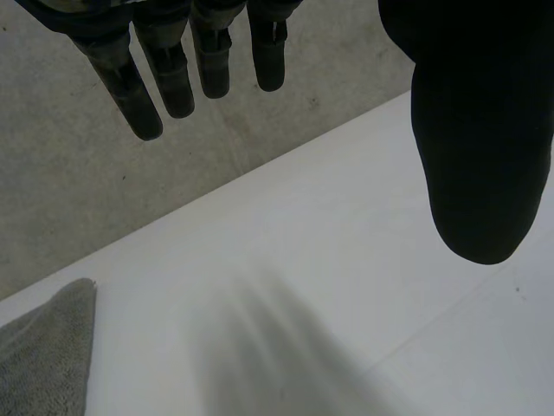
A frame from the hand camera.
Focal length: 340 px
Pick the farther one: the grey cloth seen at (42, 346) or the spot at (138, 266). Reply in plain English. -> The spot at (138, 266) sits farther back.
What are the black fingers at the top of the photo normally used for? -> Gripping and holding things
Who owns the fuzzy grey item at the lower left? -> Can't tell from the photo
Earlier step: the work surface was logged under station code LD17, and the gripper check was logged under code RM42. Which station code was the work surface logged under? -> LD17
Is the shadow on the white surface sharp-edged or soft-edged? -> Soft-edged
